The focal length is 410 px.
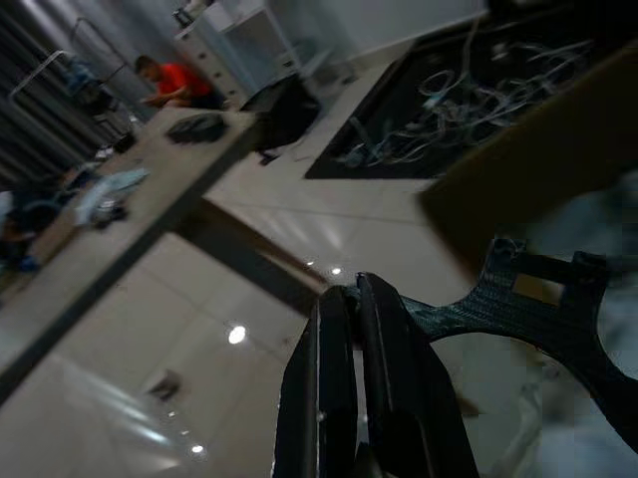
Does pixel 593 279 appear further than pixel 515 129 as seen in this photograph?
No

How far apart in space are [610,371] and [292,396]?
6.7 centimetres

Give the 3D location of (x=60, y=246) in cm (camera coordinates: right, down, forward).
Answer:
(-38.9, 1.4, 59.8)

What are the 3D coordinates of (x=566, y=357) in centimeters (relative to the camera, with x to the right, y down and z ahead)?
(5.5, 2.7, 8.9)

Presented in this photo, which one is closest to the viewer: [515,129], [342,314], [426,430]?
[426,430]

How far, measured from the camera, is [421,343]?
0.08 meters

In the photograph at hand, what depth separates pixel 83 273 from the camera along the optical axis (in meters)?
0.46

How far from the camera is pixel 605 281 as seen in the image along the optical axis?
97 mm

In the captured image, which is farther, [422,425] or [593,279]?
[593,279]

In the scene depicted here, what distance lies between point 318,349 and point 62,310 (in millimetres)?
444

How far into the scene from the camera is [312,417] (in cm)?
6.6

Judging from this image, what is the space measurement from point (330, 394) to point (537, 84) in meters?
1.43

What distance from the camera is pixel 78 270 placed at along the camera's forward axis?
474 millimetres

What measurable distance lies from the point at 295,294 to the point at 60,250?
350 mm

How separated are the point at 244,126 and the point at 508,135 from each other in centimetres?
28.3

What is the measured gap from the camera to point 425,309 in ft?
0.34

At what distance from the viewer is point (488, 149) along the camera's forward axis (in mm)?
384

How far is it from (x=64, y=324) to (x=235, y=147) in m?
0.27

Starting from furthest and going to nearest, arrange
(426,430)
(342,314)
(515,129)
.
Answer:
(515,129), (342,314), (426,430)

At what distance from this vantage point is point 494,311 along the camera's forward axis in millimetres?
100

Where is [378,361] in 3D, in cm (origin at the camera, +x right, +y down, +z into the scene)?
(1.0, 2.3, 7.3)

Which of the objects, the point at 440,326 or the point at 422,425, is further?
the point at 440,326

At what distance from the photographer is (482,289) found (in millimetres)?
105
